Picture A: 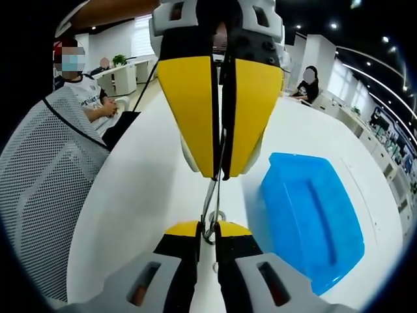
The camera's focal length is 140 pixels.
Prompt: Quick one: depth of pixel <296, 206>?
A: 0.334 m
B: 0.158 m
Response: B

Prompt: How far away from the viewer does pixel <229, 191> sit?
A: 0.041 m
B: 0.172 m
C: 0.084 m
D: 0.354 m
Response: B

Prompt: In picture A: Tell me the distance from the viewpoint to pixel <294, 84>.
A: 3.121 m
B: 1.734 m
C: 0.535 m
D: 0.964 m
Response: A

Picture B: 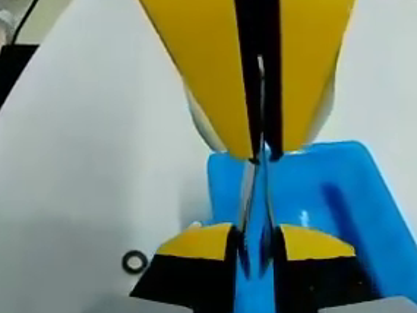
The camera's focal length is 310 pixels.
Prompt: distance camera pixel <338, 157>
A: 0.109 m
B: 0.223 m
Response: B

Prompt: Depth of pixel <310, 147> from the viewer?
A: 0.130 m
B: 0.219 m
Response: B

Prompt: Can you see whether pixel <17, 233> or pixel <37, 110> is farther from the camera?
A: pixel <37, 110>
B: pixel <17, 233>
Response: A

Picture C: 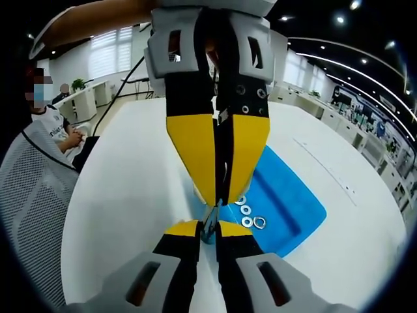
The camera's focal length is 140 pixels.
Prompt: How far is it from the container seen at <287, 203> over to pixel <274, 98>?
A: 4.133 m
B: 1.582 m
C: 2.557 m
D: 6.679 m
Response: A

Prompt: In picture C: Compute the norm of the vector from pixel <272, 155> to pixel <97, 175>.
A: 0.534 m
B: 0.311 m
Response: B

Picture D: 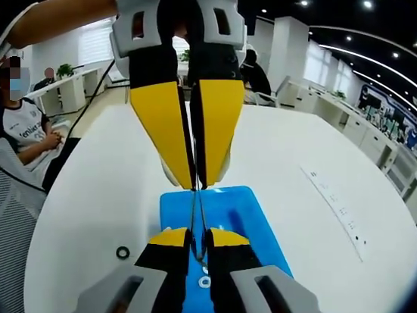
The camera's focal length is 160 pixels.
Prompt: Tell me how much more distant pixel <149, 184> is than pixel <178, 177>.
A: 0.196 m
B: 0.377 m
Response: A

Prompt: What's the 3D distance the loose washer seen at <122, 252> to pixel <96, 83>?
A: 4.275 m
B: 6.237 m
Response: A

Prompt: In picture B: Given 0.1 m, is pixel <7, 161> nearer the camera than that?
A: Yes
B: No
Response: B

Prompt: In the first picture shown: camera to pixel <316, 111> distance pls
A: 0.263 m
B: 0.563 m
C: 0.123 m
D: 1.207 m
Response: B

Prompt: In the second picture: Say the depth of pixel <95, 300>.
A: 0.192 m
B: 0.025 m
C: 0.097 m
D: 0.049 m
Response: A

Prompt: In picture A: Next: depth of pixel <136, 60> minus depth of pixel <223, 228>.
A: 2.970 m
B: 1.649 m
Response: A

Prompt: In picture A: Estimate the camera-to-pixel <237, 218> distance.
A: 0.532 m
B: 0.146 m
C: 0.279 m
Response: B

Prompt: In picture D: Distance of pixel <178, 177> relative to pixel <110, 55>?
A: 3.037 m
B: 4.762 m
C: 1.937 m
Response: B

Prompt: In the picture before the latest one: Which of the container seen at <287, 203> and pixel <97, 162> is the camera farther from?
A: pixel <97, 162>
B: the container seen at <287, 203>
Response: A

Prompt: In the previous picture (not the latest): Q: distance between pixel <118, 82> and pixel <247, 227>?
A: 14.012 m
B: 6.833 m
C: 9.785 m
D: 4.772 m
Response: D

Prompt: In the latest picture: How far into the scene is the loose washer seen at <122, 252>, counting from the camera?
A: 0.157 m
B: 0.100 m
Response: A

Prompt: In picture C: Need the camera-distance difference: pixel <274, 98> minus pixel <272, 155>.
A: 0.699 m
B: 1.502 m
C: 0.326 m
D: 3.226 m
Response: D

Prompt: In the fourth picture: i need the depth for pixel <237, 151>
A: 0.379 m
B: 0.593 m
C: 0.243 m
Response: A

